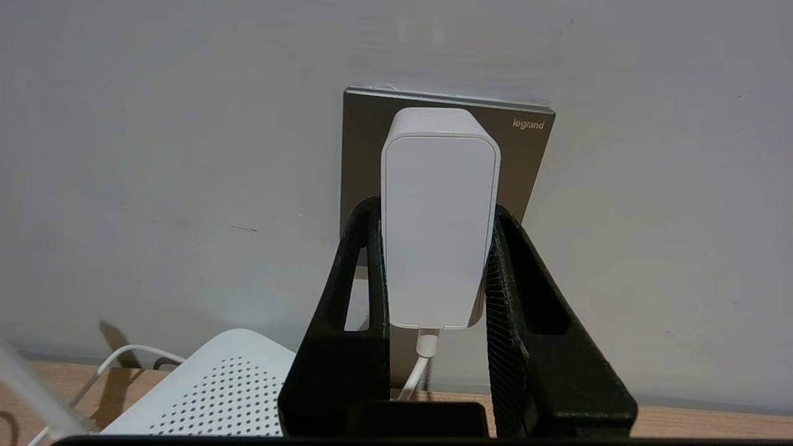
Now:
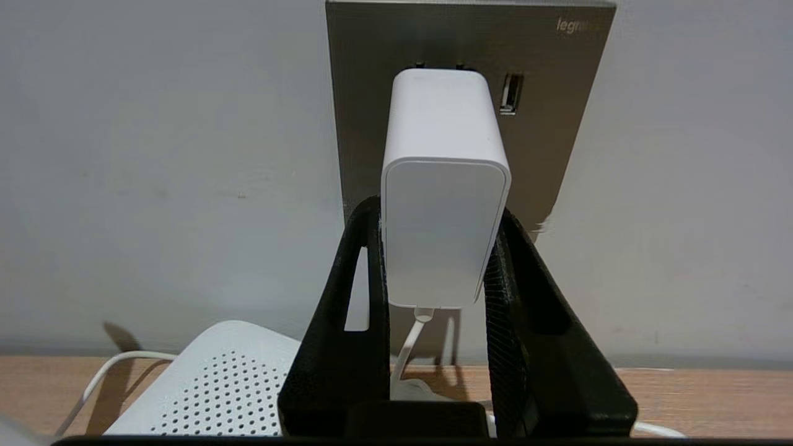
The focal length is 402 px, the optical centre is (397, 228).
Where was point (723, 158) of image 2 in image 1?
[645, 226]
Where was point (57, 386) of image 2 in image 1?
[58, 390]
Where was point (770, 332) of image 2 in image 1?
[695, 376]
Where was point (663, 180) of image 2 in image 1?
[600, 240]
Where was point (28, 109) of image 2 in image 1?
[90, 147]
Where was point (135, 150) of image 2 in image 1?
[172, 185]
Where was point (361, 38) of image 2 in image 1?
[367, 117]
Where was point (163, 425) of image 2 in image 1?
[161, 424]
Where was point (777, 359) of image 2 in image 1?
[701, 400]
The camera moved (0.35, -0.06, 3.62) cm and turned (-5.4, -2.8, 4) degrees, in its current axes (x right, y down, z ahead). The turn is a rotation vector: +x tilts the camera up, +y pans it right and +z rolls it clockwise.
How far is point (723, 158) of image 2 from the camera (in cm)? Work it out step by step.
In image 1: (645, 226)
Lens distortion: small
Without the rotation = (645, 226) rotated by (5.4, 2.8, -4) degrees = (673, 169)
Parallax in x = 673 − 723 = -50 px
Pixels from centre = 673 − 397 = 276 px
Depth = (focal length × move right − pixels from centre × move ahead) / parallax = (402 × 0.35 − 276 × 3.62) / (-50) = (140.7 − 999.12) / (-50) = -858.42 / (-50) = 17.2 cm
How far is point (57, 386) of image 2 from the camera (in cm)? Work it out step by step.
In image 1: (58, 390)
Lens distortion: small
Without the rotation = (58, 390) rotated by (5.4, 2.8, -4) degrees = (111, 363)
Parallax in x = 111 − 57 = 54 px
Pixels from centre = 111 − 397 = -286 px
Depth = (focal length × move right − pixels from centre × move ahead) / parallax = (402 × 0.35 − (-286) × 3.62) / 54 = (140.7 − (-1035.32)) / 54 = 1176.02 / 54 = 21.8 cm
